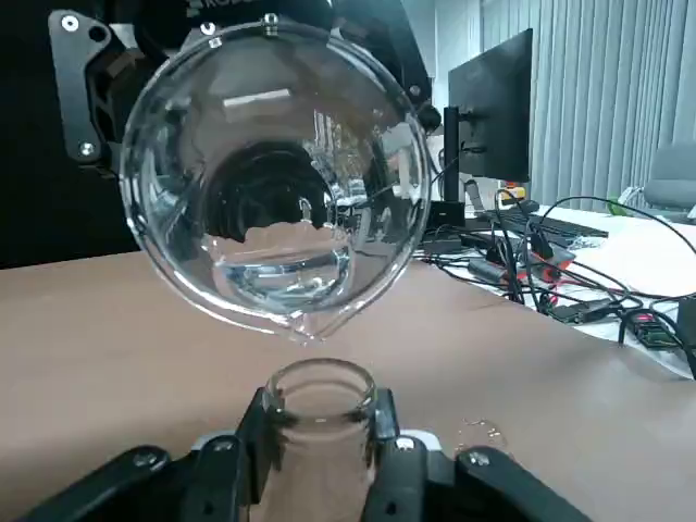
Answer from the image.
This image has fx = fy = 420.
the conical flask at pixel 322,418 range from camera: 0.126 metres
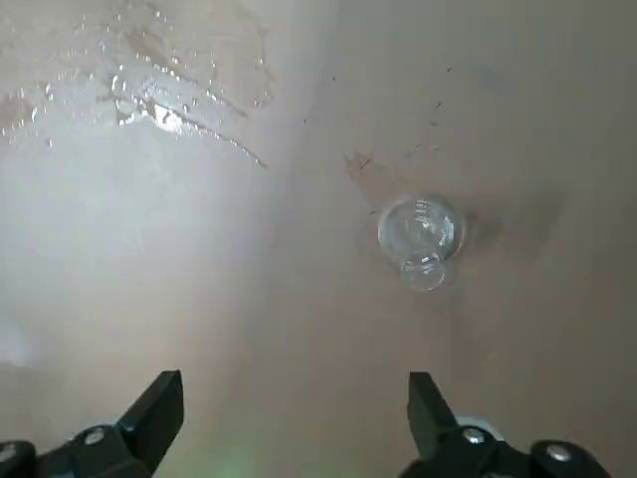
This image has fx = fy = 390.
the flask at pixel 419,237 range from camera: 0.449 metres
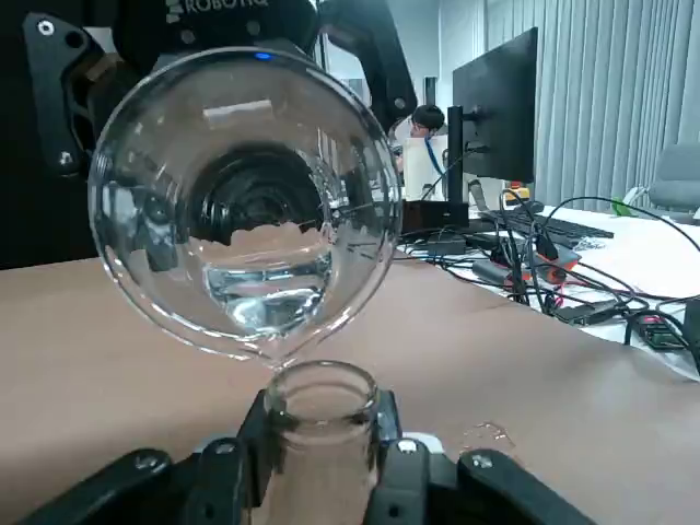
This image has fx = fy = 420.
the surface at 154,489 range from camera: 0.100 metres
